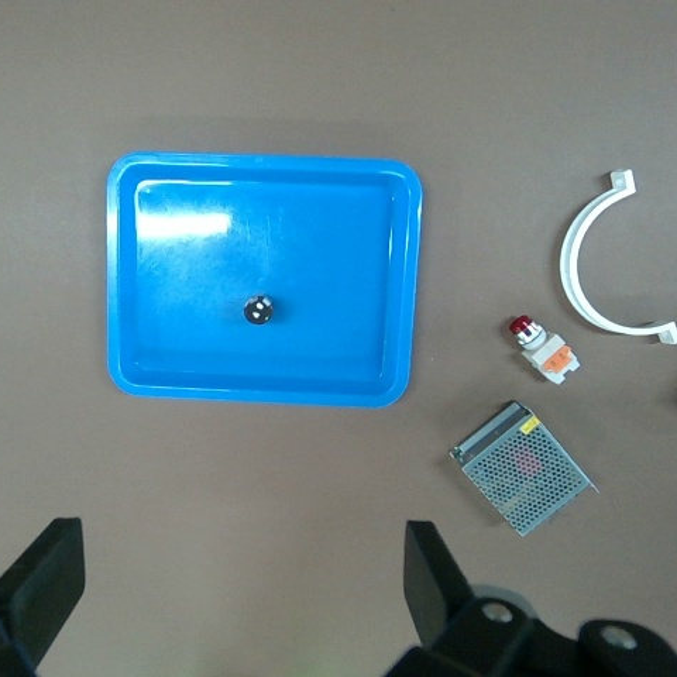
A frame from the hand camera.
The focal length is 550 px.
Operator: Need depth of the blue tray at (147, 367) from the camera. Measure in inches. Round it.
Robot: 25 in
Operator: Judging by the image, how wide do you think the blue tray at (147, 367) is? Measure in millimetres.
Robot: 332 mm
